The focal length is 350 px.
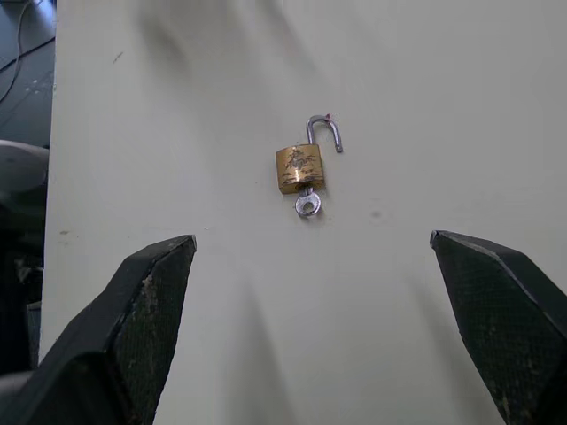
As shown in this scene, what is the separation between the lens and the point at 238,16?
0.854 feet

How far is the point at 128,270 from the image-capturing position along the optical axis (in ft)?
0.239

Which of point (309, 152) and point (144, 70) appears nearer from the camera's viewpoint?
point (309, 152)

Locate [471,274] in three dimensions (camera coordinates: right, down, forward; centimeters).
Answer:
(4.5, 1.5, 8.2)

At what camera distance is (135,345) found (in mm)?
63

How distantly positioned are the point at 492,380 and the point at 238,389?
0.105 metres

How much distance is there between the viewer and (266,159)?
19.9 centimetres

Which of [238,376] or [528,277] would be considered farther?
[238,376]

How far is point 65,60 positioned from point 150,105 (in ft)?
0.289

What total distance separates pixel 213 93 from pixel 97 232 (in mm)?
111

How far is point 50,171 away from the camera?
0.207 meters

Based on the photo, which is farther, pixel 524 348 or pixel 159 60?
pixel 159 60

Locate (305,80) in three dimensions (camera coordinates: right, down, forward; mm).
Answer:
(17, -85, 226)

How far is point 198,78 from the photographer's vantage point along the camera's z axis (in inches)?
9.15

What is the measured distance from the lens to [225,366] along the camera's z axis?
0.498 feet

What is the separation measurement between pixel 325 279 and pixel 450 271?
7.9 centimetres

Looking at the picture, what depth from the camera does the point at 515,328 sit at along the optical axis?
0.218ft
